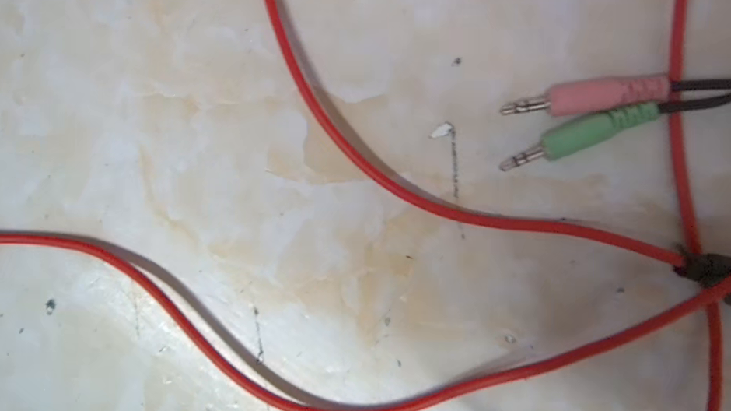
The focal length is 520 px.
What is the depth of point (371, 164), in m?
0.166
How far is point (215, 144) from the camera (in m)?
0.175
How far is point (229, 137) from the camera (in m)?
0.175
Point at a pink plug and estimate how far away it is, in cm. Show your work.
Location: (599, 94)
Opposite edges: (501, 109), (669, 84)
Size in the image = sqrt((669 - 501)**2 + (109 - 84)**2) = 170 px
True size ~ 5.0 cm
Depth = focal length * true size / size in the image = 520 * 5.0 / 170 = 15.3 cm
